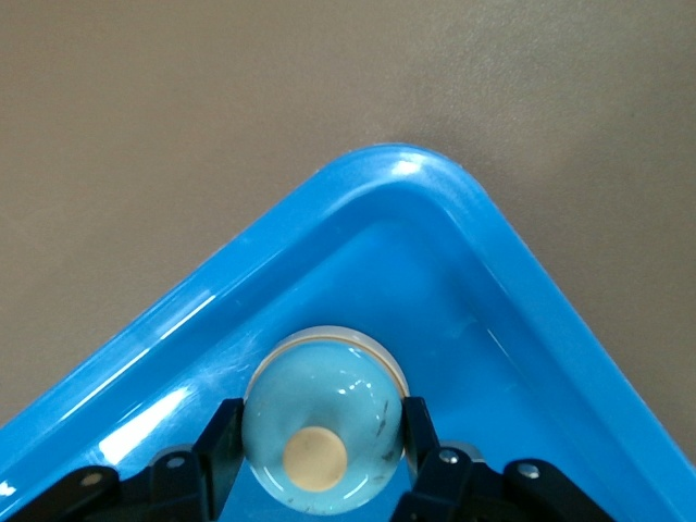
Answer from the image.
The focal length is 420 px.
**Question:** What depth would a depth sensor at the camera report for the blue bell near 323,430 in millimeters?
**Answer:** approx. 127 mm

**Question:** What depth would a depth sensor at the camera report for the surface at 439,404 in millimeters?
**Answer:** approx. 170 mm

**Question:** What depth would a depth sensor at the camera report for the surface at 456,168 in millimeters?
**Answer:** approx. 136 mm

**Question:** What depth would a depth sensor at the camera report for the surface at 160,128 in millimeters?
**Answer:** approx. 173 mm

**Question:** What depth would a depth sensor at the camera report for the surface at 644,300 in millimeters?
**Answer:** approx. 164 mm

